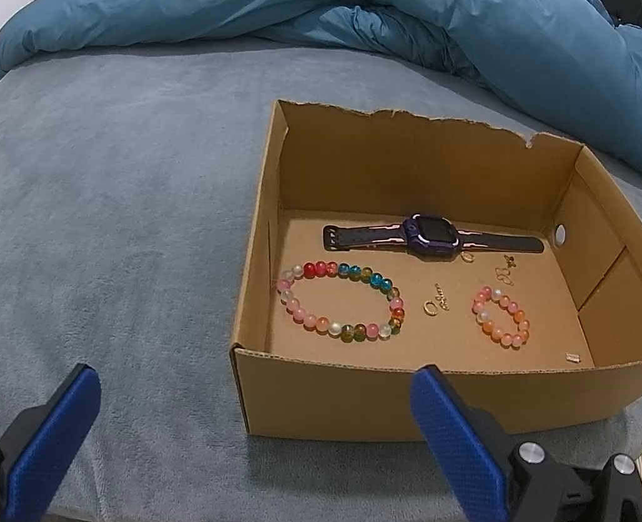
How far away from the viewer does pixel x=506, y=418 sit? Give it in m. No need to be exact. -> 0.19
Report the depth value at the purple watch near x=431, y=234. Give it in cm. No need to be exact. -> 33
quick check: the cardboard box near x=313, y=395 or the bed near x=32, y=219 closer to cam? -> cardboard box
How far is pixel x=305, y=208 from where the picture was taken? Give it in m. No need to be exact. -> 0.35
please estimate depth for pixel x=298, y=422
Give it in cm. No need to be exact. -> 20
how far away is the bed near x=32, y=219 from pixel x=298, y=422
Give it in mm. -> 336
